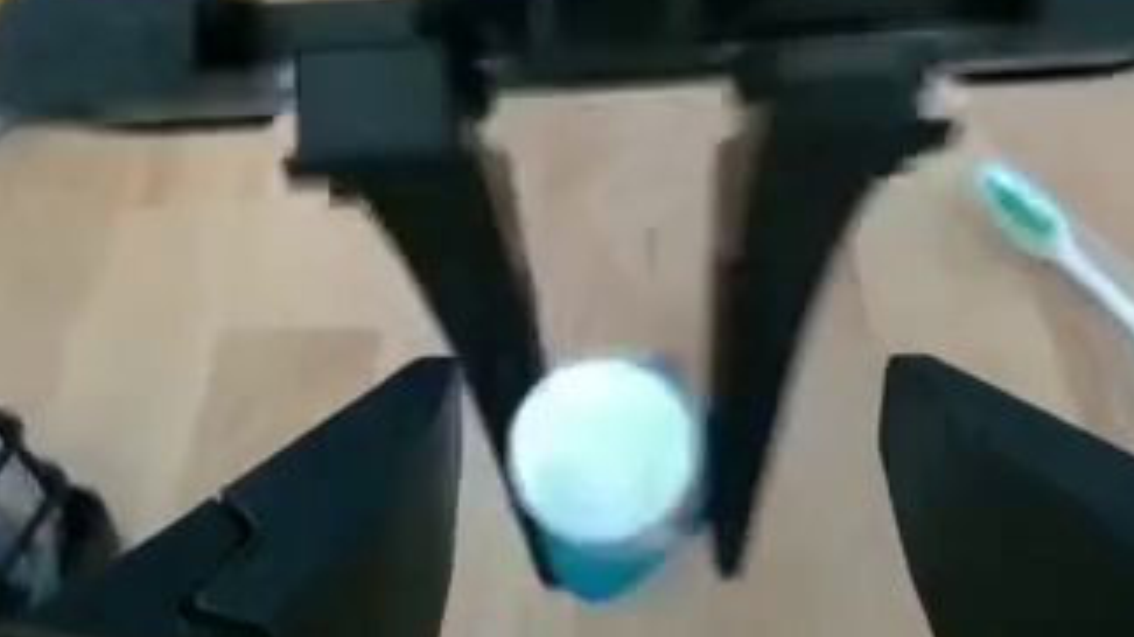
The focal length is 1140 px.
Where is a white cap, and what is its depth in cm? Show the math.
Location: (603, 435)
Edges: (509, 451), (701, 451)
Span in pixels = 701 - 509 = 192 px
Actual span ~ 2.2 cm
Depth = focal length * actual span / span in pixels = 1140 * 2.2 / 192 = 13.1 cm
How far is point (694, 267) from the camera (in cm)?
33.3
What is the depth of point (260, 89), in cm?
17.3
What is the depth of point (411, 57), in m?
0.158
